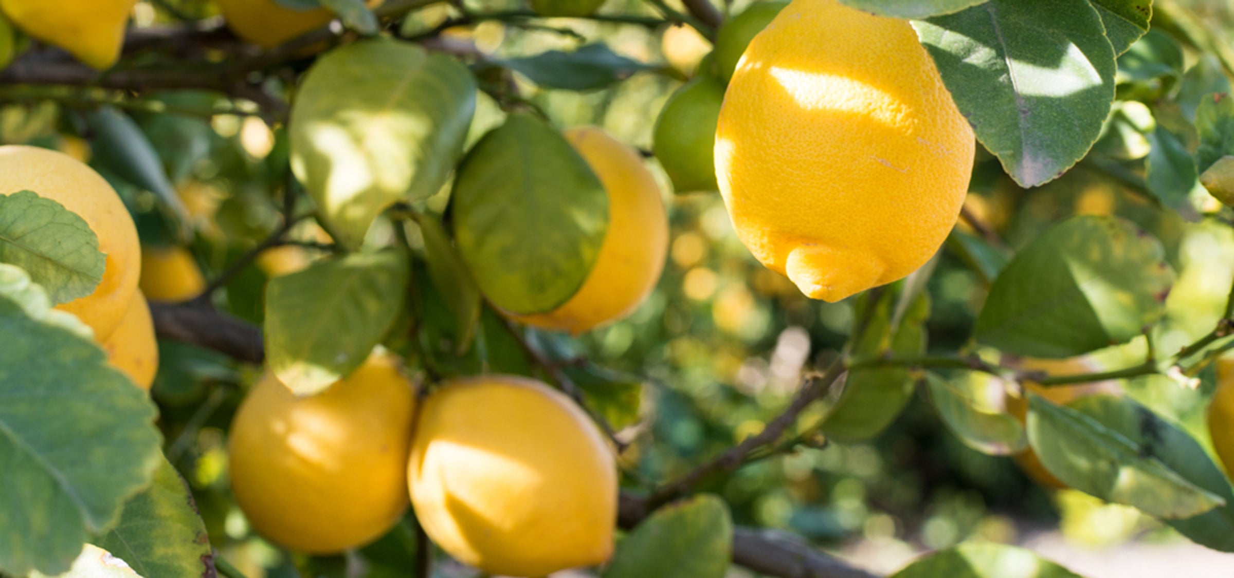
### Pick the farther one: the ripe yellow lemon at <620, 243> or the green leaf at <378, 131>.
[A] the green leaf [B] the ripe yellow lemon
[B] the ripe yellow lemon

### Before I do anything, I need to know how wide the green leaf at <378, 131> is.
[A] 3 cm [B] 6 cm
[B] 6 cm

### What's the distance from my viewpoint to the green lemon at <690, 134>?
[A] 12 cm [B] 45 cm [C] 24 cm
[B] 45 cm

